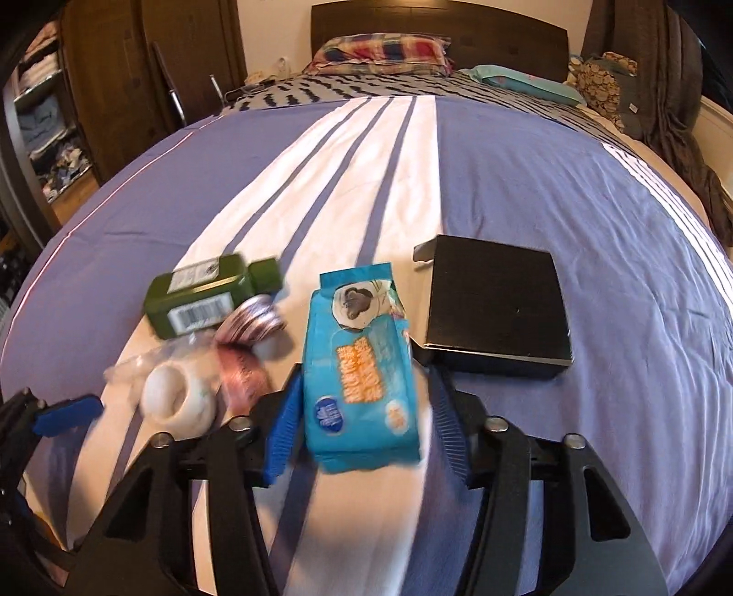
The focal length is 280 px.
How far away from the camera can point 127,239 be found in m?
0.231

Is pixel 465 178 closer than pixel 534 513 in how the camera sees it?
No

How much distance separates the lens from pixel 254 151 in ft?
1.129

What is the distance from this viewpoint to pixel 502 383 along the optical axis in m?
0.115

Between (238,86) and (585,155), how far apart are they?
2.018 meters

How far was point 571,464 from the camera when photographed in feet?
0.167

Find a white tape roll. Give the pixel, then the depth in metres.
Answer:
[179,406], 0.101 metres

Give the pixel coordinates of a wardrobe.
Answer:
(92, 92)

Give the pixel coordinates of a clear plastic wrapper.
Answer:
(138, 367)

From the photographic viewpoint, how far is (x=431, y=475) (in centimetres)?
9.3

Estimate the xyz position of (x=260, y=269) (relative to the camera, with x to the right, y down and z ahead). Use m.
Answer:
(-0.058, -0.018, 0.147)

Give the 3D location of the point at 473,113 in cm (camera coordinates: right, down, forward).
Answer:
(20.8, -36.6, 42.8)

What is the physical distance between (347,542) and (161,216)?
0.340 m

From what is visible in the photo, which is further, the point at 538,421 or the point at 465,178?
the point at 465,178

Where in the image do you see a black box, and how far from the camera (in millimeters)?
[497,307], 120 millimeters

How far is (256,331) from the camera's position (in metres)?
0.125

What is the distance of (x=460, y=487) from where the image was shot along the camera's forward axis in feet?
0.288

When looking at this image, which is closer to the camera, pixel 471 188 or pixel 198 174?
pixel 471 188

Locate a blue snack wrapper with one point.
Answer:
(364, 376)

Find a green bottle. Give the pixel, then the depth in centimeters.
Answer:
(206, 296), 12.7 centimeters

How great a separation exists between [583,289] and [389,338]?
0.463 feet

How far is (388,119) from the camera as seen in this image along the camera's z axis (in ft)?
1.275

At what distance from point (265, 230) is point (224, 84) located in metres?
1.873
